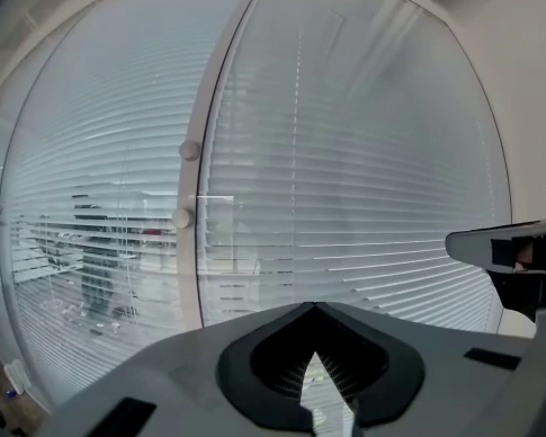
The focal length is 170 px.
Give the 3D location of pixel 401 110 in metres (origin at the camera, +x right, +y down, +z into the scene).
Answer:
(0.298, -0.269, 0.297)

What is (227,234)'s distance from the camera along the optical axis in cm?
28.8

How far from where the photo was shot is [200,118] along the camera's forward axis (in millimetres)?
272

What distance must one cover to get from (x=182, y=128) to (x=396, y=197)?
0.433 metres

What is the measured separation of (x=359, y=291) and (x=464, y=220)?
1.281 ft

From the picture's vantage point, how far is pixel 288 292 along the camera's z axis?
28.4 centimetres

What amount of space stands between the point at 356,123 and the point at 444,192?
11.49 inches

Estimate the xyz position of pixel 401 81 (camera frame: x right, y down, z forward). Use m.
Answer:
(0.325, -0.380, 0.300)

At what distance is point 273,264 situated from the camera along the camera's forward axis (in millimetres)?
286

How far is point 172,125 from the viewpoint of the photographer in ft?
0.916

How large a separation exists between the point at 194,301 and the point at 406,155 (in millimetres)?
510

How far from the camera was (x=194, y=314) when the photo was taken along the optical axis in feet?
0.850

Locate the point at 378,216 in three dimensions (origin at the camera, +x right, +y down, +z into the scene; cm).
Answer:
(20.4, -0.4, 28.9)

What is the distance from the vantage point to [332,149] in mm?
293

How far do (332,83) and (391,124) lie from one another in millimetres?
161

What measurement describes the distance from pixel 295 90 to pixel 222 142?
180mm

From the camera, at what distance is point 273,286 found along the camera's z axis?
0.285m

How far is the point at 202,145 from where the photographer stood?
0.904 feet
